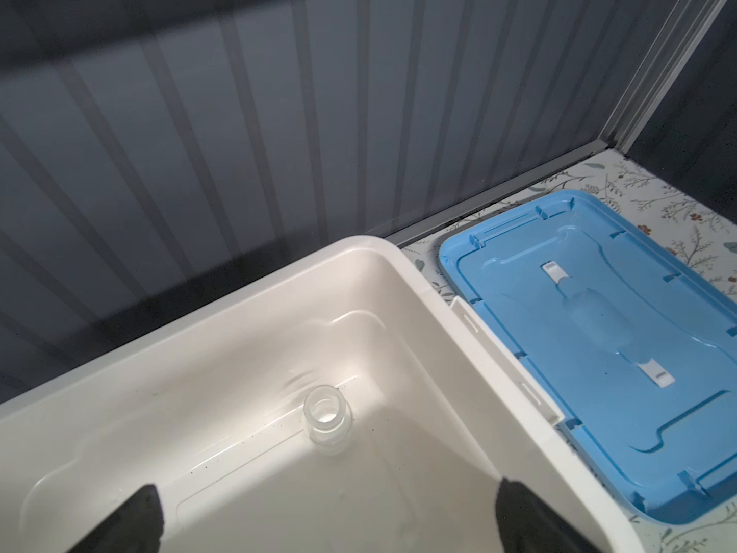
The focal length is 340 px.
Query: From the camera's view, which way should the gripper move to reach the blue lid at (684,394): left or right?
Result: right
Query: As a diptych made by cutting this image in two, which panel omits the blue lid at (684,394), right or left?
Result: left
